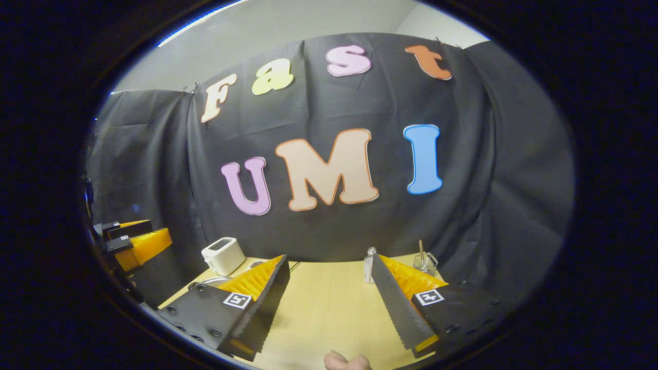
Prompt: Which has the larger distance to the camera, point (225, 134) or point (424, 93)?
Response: Point (225, 134)

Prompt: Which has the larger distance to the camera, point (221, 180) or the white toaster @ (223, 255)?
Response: Point (221, 180)

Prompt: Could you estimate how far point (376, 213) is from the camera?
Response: About 66.2 centimetres

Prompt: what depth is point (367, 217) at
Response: About 67.2 centimetres

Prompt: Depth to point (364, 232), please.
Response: About 69.2 centimetres

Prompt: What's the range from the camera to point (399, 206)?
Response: About 64.1 centimetres

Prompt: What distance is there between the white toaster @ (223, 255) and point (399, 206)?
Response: About 85.7 centimetres

